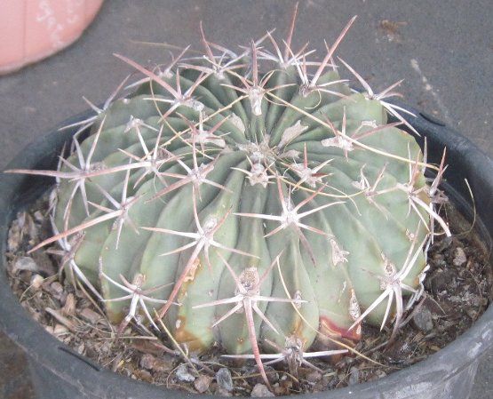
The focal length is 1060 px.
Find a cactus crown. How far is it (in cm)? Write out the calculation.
Position in the image: (246, 204)
Edges: (29, 172), (445, 226)
Size in the image = sqrt((445 - 29)^2 + (226 - 172)^2) = 419 px
Physical size: about 19.0 cm
Distance = focal length * physical size / size in the image = 1060 * 19.0 / 419 = 48.1 cm
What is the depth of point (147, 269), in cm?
47.0
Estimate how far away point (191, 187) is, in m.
0.47
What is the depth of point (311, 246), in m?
0.47
